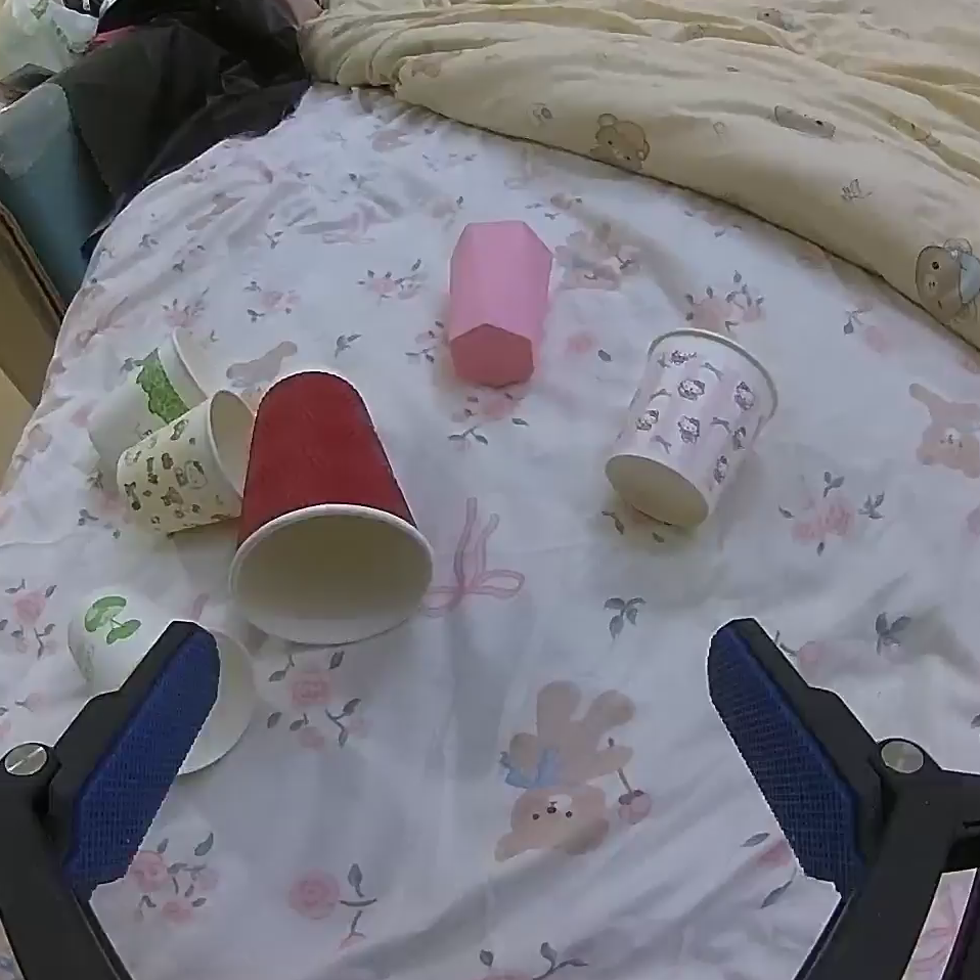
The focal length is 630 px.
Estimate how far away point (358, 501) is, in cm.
24.2
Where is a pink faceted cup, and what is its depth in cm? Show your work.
Pixel: (501, 262)
Opposite edges: (449, 298), (547, 307)
Apparent span = sqrt((547 - 449)^2 + (307 - 298)^2) = 98 px
Actual span ≈ 5.9 cm
Depth = focal length * actual span / apparent span = 630 * 5.9 / 98 = 37.9 cm
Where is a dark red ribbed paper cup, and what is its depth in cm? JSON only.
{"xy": [365, 581], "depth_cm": 27.7}
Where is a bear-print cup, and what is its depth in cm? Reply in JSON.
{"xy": [701, 405], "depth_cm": 26.3}
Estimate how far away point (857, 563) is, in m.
0.246
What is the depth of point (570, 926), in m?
0.175
